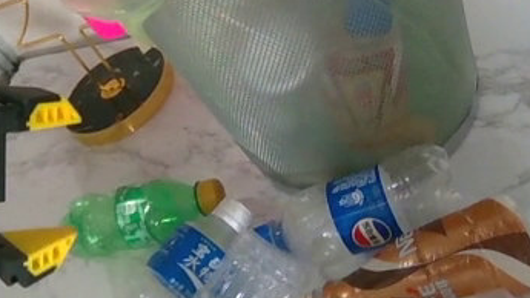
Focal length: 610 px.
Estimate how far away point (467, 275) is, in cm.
35.8
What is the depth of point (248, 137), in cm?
47.9
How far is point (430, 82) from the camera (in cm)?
42.7
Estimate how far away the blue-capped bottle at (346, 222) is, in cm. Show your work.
Actual span ≈ 12.6 cm
Endpoints: (291, 250), (449, 171)
Span in pixels = √((449 − 291)² + (250 − 171)²) = 177 px
Distance = focal length × actual span / span in pixels = 610 × 12.6 / 177 = 43.4 cm
